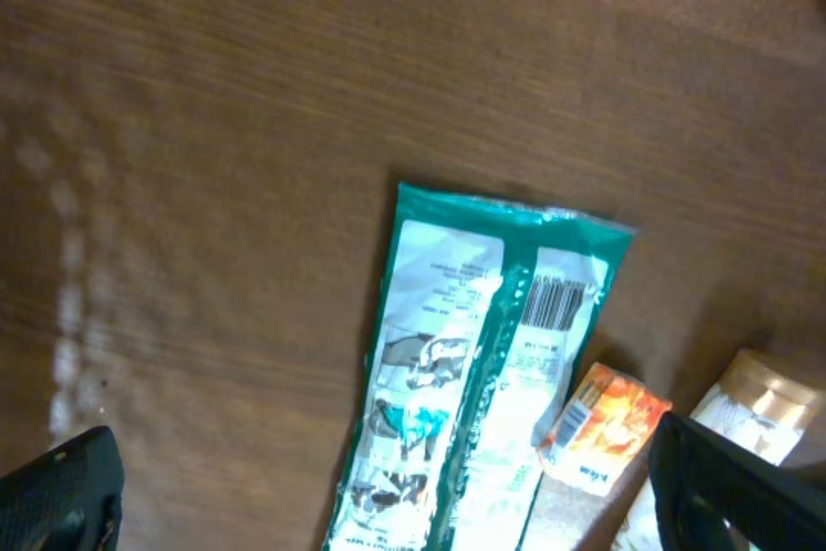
For someone looking through this camera's viewfinder, is the barcode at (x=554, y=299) on their right or left?
A) right
B) left
A
Turn this photo upside down. Is the orange packet at (x=606, y=423) then to the left or right of the gripper?
A) left
B) right
A
Suppose the picture is rotated 270 degrees clockwise. Is the barcode then in the bottom or top half?
A) top
B) bottom
A
If this image were spun half a turn, would the gripper appear right of the green-and-white plastic packet at (x=500, y=267)?
A) no
B) yes
B
